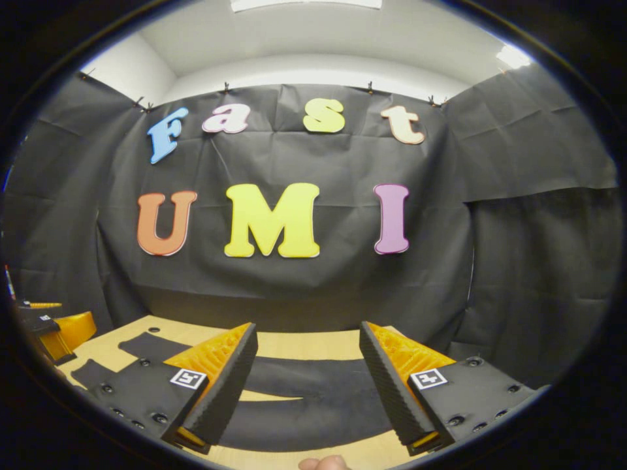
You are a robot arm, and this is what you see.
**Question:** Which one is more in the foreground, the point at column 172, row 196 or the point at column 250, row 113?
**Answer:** It looks like the point at column 172, row 196 is nearer.

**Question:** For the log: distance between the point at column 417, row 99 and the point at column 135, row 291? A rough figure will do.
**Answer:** Close to 1825 mm.

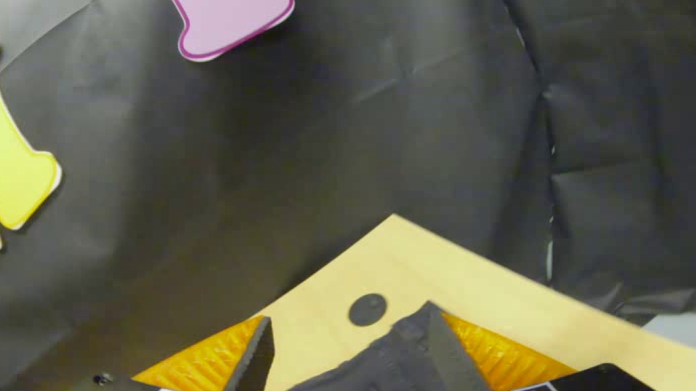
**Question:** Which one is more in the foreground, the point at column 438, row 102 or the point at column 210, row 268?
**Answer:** It looks like the point at column 210, row 268 is nearer.

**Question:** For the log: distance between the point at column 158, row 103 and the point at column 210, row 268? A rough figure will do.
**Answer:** Close to 256 mm.

